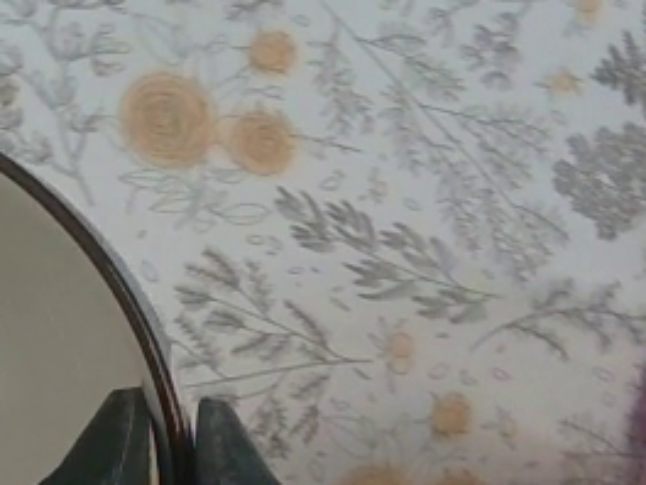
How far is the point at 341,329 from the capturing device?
407 mm

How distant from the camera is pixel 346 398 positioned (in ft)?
1.324

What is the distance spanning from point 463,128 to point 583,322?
10.5 centimetres

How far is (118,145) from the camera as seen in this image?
14.78 inches

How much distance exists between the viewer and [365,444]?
40.5cm

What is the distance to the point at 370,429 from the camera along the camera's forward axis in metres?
0.407

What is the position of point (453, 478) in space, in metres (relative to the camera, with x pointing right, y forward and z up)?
(0.056, 0.421, -0.102)

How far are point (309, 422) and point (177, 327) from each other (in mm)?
69

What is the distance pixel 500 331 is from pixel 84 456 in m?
0.347

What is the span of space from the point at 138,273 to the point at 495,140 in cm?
17.7

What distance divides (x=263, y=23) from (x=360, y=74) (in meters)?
0.048

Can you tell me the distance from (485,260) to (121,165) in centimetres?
16.9

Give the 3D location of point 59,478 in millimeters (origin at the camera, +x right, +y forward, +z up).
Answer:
(-29, 101, -26)

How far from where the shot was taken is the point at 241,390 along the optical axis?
38.4 centimetres

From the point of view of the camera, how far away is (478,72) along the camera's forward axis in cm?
45.1

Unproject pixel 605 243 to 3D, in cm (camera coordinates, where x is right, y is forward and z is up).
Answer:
(12.9, 47.0, -0.1)

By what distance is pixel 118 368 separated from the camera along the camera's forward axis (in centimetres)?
13.6

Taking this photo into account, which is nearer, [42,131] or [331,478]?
[42,131]

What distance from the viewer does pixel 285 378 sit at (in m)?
0.393
